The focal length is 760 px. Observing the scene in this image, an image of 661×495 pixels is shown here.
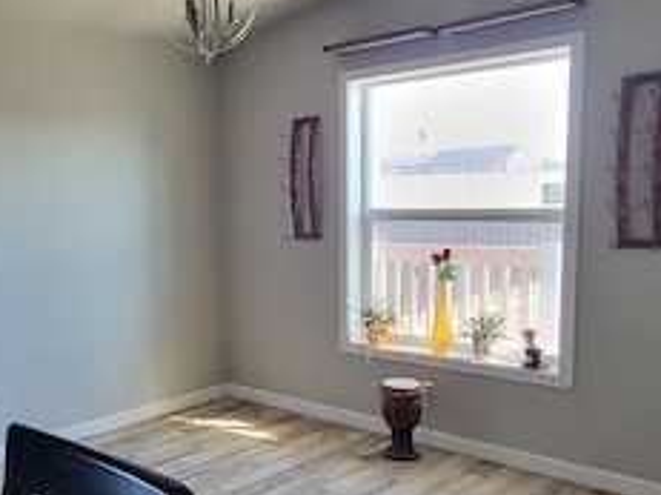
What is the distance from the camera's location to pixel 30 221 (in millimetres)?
3850

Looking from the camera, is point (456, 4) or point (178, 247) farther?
point (178, 247)

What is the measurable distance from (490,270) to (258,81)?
5.85ft

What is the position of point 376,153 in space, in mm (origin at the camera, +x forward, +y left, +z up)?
(4441, -215, 519)

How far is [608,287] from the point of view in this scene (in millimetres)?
3728

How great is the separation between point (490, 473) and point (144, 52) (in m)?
2.97

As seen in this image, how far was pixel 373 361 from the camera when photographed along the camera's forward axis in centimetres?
444

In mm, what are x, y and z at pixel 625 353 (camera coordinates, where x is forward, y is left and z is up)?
(3716, -1252, -481)

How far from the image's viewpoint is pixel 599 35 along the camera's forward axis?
12.0ft

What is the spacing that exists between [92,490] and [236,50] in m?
4.03

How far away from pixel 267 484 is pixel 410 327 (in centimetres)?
130

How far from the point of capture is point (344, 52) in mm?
4322

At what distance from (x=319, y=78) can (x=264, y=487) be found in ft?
7.52

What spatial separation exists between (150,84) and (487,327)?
2.34m

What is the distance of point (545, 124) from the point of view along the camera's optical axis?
3899mm

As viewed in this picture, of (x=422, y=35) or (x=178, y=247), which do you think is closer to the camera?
(x=422, y=35)

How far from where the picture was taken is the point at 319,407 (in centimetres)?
467

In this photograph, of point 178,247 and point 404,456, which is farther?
point 178,247

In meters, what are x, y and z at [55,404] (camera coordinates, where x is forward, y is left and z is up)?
(4.02, 1.54, -0.88)

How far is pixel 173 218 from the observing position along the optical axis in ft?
15.4

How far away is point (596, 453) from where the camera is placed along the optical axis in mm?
3801
